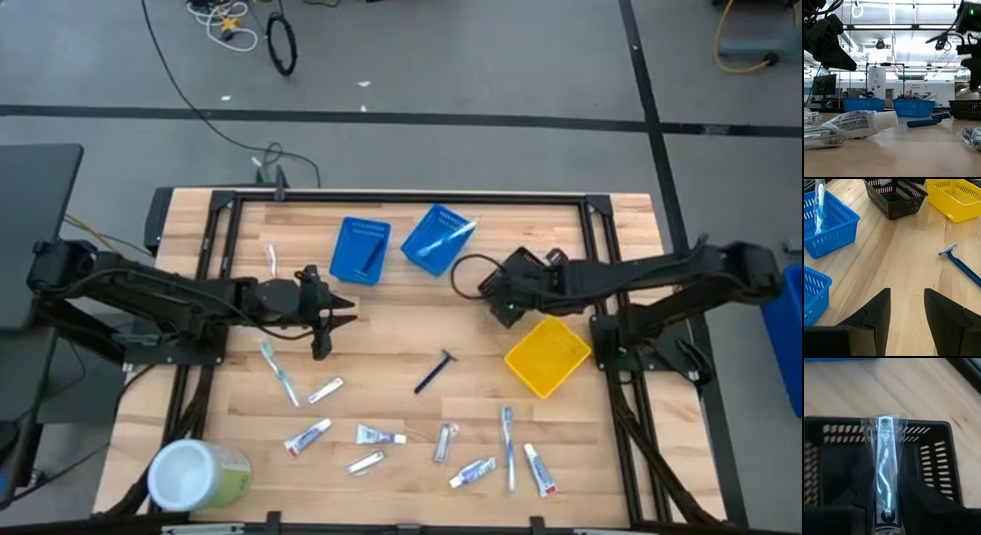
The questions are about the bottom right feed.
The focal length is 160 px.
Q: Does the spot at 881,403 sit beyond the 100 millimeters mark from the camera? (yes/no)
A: yes
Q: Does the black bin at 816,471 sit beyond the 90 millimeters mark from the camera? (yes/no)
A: yes
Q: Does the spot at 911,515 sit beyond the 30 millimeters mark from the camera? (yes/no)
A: yes
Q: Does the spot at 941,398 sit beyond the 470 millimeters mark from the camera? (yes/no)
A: no
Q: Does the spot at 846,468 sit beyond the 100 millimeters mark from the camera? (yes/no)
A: yes
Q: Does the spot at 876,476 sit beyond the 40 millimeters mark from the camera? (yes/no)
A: yes
